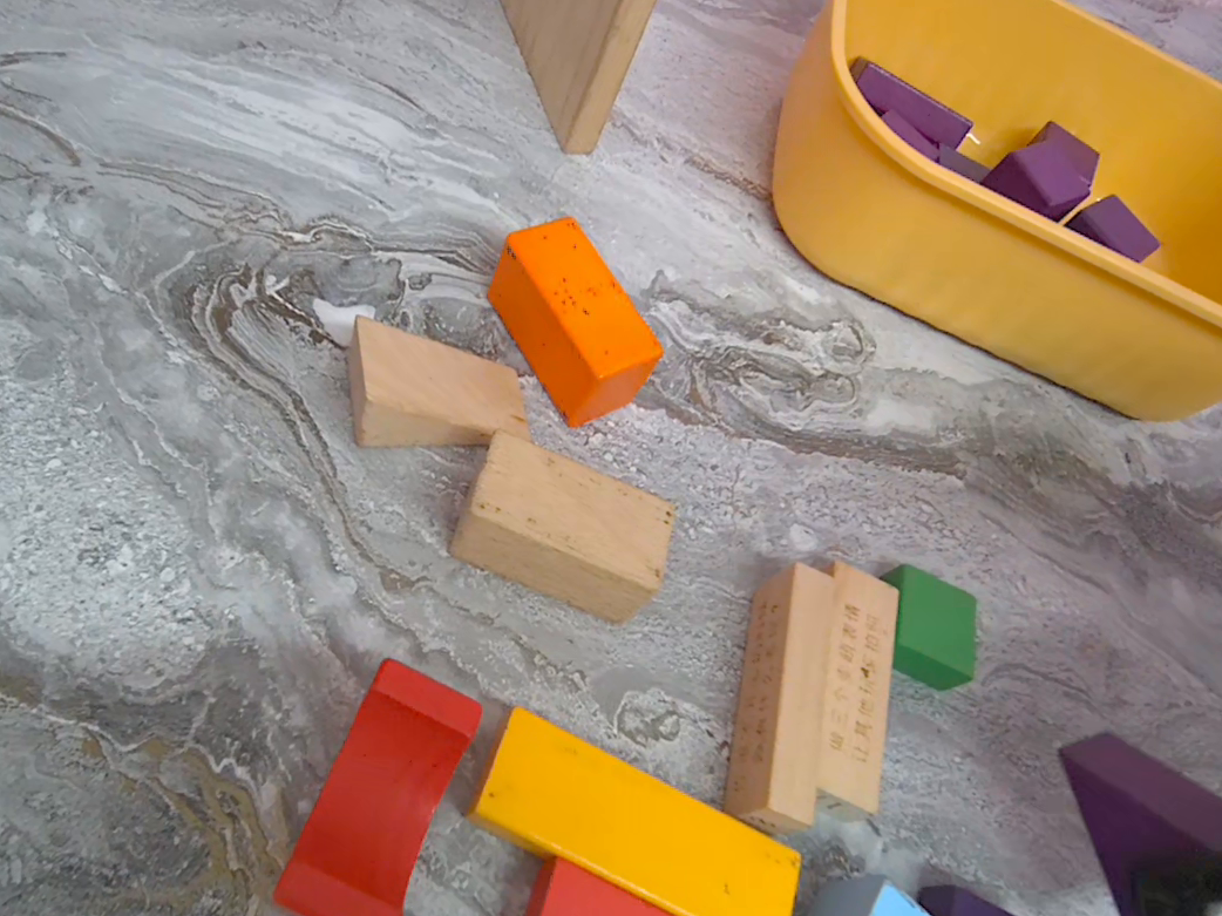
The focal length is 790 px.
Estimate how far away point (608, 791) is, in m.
0.214
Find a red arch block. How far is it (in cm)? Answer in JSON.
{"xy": [412, 728], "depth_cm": 19.9}
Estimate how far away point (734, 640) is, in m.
0.262
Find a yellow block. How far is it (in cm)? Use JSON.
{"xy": [568, 802], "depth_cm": 21.0}
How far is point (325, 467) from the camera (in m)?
0.248
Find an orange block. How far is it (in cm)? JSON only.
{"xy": [584, 338], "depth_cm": 25.8}
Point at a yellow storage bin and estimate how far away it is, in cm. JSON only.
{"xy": [1162, 333], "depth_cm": 31.0}
